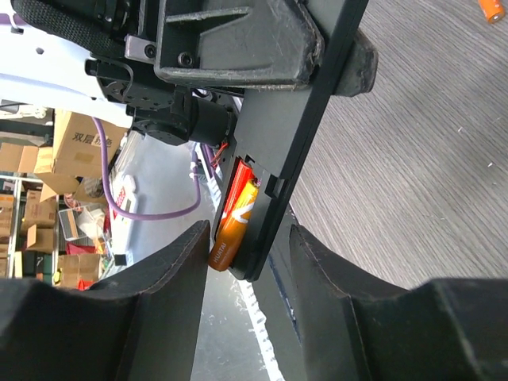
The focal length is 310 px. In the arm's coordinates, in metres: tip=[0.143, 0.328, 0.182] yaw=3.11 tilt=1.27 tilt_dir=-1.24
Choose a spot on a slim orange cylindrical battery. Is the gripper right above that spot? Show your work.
Slim orange cylindrical battery: pixel (490, 12)
Spot straight below the gripper: (249, 227)
Gap right in the image ≈ 0.083 m
Gap up in the image ≈ 0.158 m
Image right, in the arm's axes = (cos(yaw), sin(yaw)) = (cos(3.11), sin(3.11)) = (-1.000, 0.032)
Image up, in the arm's axes = (-sin(yaw), cos(yaw)) = (-0.032, -1.000)
Move = gap right × image right + gap up × image up = 0.083 × (-1.000, 0.032) + 0.158 × (-0.032, -1.000) = (-0.088, -0.155) m
New position = tip + move = (0.143, 0.328) + (-0.088, -0.155) = (0.055, 0.173) m
Distance to move = √((-0.088)² + (-0.155)²) = 0.178 m
Lined up (within 0.02 m)? 0.178 ≥ 0.02, so no
